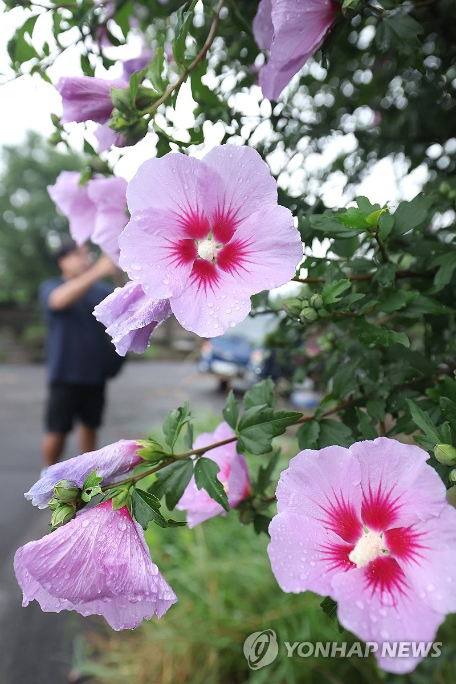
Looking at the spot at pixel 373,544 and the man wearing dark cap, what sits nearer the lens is the spot at pixel 373,544.
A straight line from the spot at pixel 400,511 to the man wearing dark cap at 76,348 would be 3.419 meters long.
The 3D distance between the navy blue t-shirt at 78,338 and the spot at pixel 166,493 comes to 3.143 meters.
